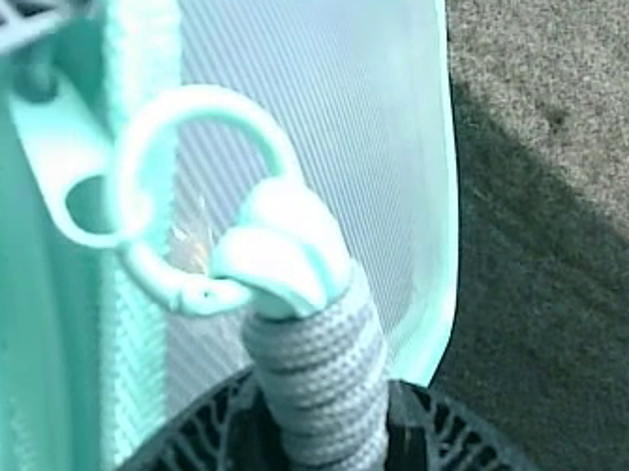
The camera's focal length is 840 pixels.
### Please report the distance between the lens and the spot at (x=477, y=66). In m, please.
Around 0.324 metres

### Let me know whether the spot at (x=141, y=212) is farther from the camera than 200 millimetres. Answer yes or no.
No

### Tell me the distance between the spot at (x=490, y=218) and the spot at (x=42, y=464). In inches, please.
Around 8.4 inches

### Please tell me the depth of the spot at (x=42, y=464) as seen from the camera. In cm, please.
Around 13.4 centimetres

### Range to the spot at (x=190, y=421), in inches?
Around 4.8 inches

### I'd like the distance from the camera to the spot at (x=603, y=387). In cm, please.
Around 30.0 centimetres

